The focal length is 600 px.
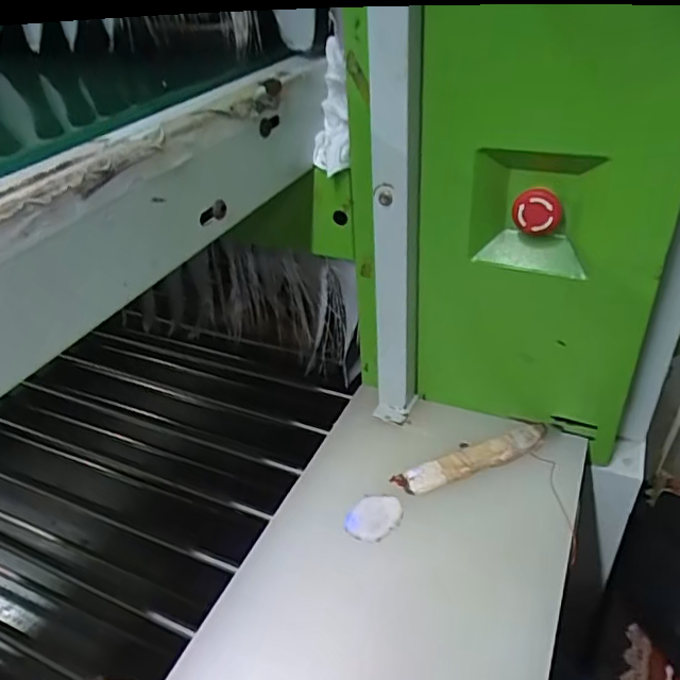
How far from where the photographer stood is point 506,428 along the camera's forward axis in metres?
0.57

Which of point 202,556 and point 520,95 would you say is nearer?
point 520,95

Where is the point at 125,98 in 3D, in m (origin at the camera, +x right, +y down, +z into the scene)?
(-0.226, -0.255, 0.627)

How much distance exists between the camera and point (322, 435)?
68.0 cm

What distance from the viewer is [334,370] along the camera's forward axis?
70.0 centimetres

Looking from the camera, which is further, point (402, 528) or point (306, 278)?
point (306, 278)

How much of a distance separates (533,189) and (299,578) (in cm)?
36.0

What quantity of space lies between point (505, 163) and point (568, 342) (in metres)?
0.17

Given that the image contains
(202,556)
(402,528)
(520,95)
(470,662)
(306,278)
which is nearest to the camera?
(520,95)

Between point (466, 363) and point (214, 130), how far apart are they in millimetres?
326

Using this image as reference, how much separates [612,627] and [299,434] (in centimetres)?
41.3

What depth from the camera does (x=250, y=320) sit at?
0.70 meters

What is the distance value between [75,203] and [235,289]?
14.68 inches

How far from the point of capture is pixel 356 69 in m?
0.46

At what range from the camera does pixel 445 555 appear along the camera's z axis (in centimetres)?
47.6

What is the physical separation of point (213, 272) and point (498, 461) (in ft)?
1.22

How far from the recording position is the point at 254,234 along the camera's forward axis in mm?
622

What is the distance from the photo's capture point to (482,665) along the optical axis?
1.399 ft

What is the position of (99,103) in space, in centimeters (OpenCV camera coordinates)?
(-25.9, -25.5, 64.1)

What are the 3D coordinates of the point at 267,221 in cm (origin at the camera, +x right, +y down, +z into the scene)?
(-7.4, -12.0, 60.1)

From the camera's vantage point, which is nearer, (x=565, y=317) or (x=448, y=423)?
(x=565, y=317)

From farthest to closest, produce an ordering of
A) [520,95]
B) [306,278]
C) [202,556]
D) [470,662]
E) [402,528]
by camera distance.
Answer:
1. [306,278]
2. [202,556]
3. [402,528]
4. [470,662]
5. [520,95]

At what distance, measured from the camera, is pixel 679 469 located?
1570mm
